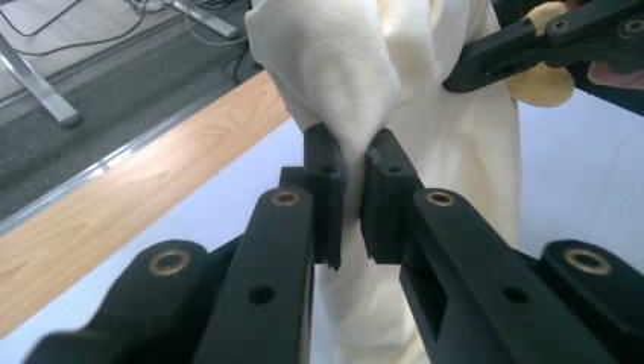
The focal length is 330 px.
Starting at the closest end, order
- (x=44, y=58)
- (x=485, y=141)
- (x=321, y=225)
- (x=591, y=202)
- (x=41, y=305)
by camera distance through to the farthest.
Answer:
1. (x=321, y=225)
2. (x=485, y=141)
3. (x=41, y=305)
4. (x=591, y=202)
5. (x=44, y=58)

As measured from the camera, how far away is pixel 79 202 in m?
0.307

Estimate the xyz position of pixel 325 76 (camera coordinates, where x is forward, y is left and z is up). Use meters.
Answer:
(0.094, -0.001, 0.030)

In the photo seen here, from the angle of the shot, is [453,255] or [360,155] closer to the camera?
[453,255]

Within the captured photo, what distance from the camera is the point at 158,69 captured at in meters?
1.342

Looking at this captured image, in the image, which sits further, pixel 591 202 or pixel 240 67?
pixel 240 67

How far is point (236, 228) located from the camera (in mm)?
284

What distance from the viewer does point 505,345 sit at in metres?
0.044

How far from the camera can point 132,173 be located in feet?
1.083

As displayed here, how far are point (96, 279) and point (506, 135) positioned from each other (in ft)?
0.974

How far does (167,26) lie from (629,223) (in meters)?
1.757

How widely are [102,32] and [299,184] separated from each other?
1.802 meters

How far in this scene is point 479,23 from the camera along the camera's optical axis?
0.491 ft

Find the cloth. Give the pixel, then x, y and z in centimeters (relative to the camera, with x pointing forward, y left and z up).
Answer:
(357,84), at (9.5, -1.0, 2.8)

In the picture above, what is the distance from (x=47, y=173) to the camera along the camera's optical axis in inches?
40.19

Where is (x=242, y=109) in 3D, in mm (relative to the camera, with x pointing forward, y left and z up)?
(392, 95, 86)

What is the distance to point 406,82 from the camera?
11.1 centimetres

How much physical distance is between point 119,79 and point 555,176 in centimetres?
146.2
